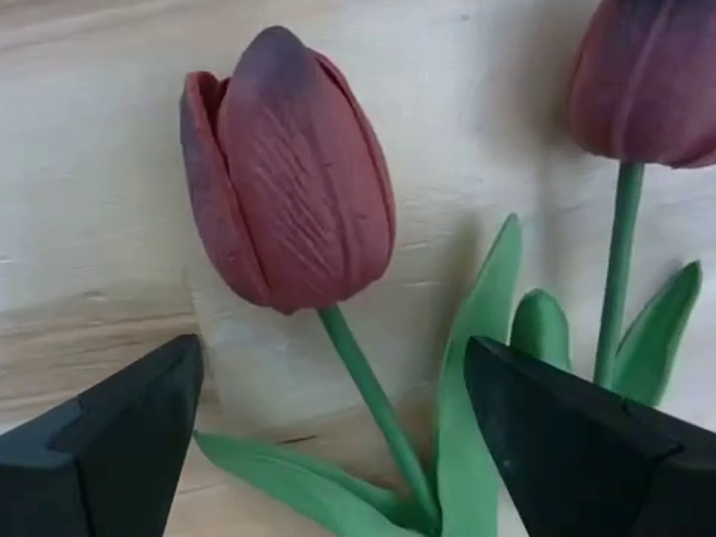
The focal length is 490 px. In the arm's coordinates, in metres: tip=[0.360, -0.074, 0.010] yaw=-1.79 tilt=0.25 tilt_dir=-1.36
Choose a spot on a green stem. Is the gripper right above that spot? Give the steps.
Green stem: at (633, 179)
Going straight down, the gripper lands at: (335, 357)
Error right in the picture ≈ 0.061 m
Error up in the picture ≈ 0.039 m
Picture right, in the arm's axes = (cos(yaw), sin(yaw)) = (cos(-1.79), sin(-1.79)) = (-0.217, -0.976)
Picture up, in the arm's axes = (-sin(yaw), cos(yaw)) = (0.976, -0.217)
Move = error right * picture right + error up * picture up = 0.061 * (-0.217, -0.976) + 0.039 * (0.976, -0.217) = (0.025, -0.068) m
Goal = tip + move = (0.360, -0.074) + (0.025, -0.068) = (0.385, -0.142) m
Length of the move = sqrt(0.025^2 + (-0.068)^2) = 0.072 m
Lined up (within 0.02 m)? 0.072 >= 0.02, so no
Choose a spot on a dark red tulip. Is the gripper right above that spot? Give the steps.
Dark red tulip: at (288, 176)
Going straight down, the gripper lands at: (335, 357)
Error right in the picture ≈ -0.016 m
Error up in the picture ≈ 0.041 m
Picture right, in the arm's axes = (cos(yaw), sin(yaw)) = (cos(-1.79), sin(-1.79)) = (-0.217, -0.976)
Picture up, in the arm's axes = (-sin(yaw), cos(yaw)) = (0.976, -0.217)
Move = error right * picture right + error up * picture up = -0.016 * (-0.217, -0.976) + 0.041 * (0.976, -0.217) = (0.043, 0.007) m
Goal = tip + move = (0.360, -0.074) + (0.043, 0.007) = (0.403, -0.067) m
Length of the move = sqrt(0.043^2 + 0.007^2) = 0.044 m
Lined up (within 0.02 m)? 0.044 >= 0.02, so no
